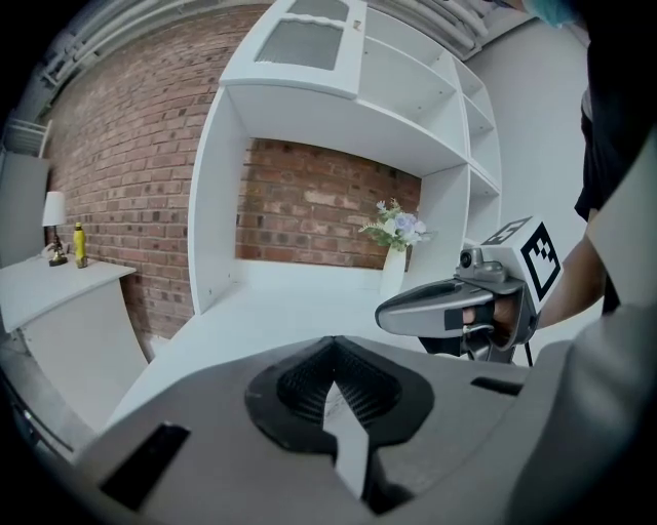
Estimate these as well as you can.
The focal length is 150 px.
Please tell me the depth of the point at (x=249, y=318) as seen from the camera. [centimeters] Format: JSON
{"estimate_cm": 32.2}

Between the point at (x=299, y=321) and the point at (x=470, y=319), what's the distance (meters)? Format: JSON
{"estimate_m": 0.326}

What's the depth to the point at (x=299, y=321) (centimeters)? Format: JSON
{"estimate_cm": 34.6}

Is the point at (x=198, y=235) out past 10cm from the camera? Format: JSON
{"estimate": true}

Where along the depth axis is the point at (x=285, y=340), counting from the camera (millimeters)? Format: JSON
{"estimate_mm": 274}

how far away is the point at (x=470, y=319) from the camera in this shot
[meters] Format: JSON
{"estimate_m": 0.095}

